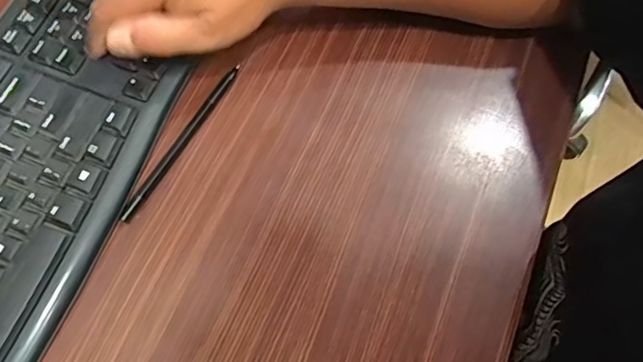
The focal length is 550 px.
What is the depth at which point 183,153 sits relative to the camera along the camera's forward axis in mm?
388

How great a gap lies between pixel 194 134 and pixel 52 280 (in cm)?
13.3

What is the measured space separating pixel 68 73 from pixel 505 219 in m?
0.323

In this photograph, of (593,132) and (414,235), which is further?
(593,132)

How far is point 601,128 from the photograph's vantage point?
1.163 meters

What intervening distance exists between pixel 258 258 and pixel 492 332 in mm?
156

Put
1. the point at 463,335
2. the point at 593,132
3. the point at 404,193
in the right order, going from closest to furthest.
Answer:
the point at 463,335 → the point at 404,193 → the point at 593,132

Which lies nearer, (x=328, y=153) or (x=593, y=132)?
(x=328, y=153)

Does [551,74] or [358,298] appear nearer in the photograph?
[358,298]

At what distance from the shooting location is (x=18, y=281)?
1.104ft

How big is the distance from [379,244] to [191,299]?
12.7cm

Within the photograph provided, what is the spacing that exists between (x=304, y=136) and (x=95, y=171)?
143mm

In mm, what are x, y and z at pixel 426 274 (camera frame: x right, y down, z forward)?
(69, 61, 358)

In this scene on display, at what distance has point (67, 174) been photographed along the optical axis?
0.360m

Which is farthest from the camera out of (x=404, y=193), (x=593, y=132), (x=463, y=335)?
(x=593, y=132)

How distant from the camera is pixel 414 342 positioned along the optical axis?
34.0 cm

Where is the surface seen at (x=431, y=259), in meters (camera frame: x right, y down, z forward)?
(0.073, 0.052, 0.362)

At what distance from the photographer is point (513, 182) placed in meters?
0.382

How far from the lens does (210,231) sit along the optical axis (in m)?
0.367

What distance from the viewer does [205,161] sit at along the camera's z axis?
1.266 ft

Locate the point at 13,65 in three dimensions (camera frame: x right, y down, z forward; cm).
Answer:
(-22.0, -8.2, 39.0)

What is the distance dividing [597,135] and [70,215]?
3.679 ft

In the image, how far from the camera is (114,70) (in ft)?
1.276
